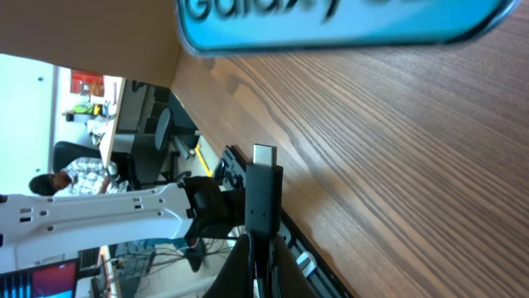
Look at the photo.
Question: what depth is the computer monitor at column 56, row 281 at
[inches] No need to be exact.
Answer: 49 in

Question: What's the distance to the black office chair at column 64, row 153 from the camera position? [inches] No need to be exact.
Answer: 86 in

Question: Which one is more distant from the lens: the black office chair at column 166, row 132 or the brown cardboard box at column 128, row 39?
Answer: The black office chair

